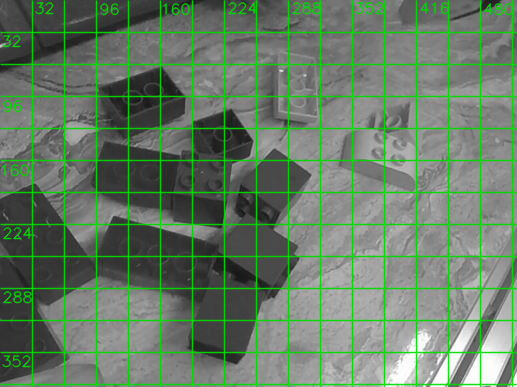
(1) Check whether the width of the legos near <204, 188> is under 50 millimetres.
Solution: Yes
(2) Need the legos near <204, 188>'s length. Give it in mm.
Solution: About 47 millimetres
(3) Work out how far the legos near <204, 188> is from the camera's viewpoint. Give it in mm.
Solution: About 253 millimetres
